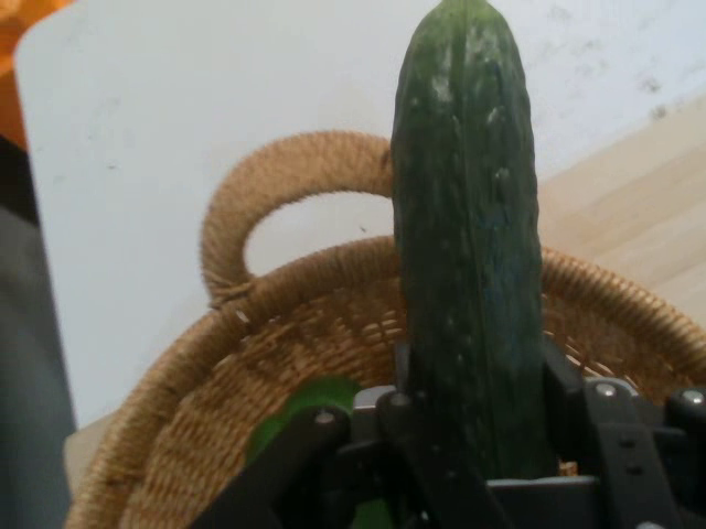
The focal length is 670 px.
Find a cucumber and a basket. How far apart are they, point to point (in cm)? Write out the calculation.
Cucumber: at (469, 241), depth ≈ 14.3 cm
Basket: at (299, 285), depth ≈ 26.9 cm
Offset in the image plane ≈ 4.9 cm
Depth offset = 26.9 − 14.3 = 12.6 cm
Distance = √(offset in the image plane² + depth offset²) = √(4.9² + 12.6²) = 13.5 cm
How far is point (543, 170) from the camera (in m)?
0.35
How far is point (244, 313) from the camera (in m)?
0.27
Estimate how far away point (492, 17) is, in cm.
14.7
